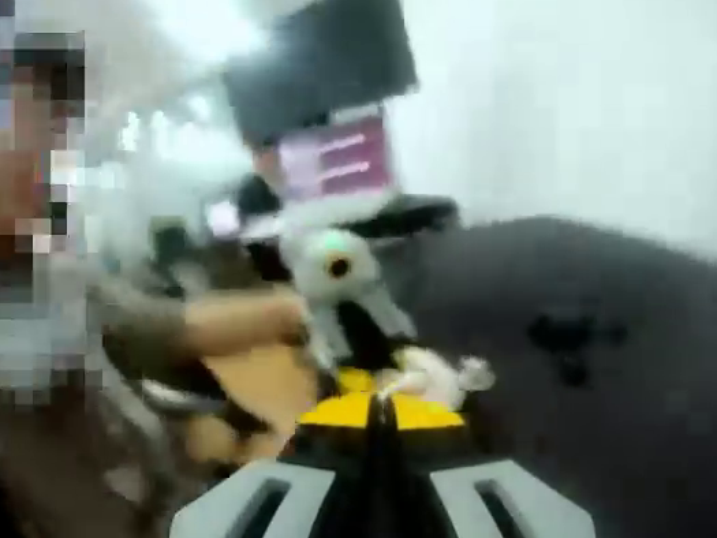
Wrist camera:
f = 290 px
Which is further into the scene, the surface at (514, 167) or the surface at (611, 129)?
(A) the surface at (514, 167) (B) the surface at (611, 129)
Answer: A
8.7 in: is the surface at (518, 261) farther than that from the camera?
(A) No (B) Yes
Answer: B
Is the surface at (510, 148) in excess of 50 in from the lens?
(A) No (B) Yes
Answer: A
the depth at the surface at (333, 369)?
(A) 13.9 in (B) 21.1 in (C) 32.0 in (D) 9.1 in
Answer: D
